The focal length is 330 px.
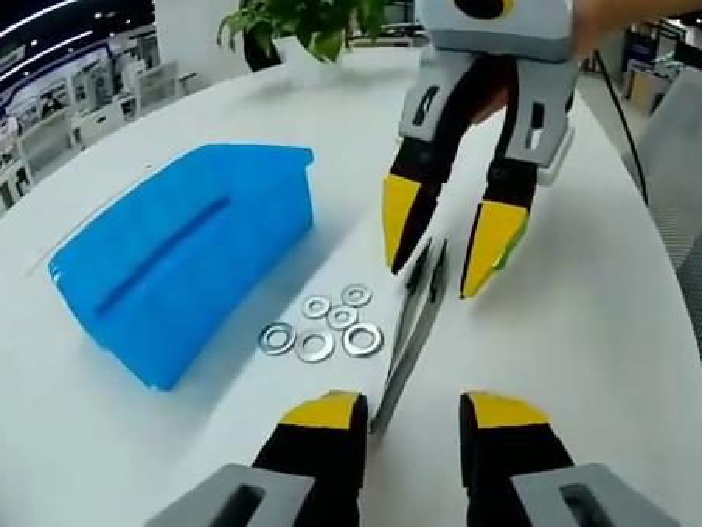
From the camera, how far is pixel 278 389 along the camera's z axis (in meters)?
0.14

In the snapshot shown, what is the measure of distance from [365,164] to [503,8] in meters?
0.21

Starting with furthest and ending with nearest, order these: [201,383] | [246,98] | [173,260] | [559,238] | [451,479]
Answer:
[246,98], [173,260], [559,238], [201,383], [451,479]

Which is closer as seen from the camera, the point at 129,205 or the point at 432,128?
the point at 432,128

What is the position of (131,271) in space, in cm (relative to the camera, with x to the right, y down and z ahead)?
(-16.7, 0.8, 20.7)

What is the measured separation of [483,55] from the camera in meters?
0.14

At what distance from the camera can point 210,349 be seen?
158 mm

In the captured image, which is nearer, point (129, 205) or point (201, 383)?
point (201, 383)

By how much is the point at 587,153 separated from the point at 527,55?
26.5cm

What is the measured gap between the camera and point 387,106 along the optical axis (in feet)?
1.53

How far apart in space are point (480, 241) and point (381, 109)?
1.279 feet

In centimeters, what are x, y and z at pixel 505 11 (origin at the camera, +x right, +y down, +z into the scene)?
(6.0, -10.7, 9.7)

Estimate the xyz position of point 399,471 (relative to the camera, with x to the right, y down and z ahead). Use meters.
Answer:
(0.015, 0.078, 0.104)

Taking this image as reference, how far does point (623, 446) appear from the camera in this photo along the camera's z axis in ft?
0.28

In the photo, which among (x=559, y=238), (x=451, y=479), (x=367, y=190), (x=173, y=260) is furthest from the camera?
(x=367, y=190)

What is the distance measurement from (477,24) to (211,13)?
338.5cm

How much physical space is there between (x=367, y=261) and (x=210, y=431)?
0.13 metres

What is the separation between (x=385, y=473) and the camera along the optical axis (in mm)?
104

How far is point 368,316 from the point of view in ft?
0.54

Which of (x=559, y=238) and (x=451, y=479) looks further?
(x=559, y=238)

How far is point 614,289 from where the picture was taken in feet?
0.49

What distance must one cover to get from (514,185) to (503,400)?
92 millimetres

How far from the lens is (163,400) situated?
0.444 ft
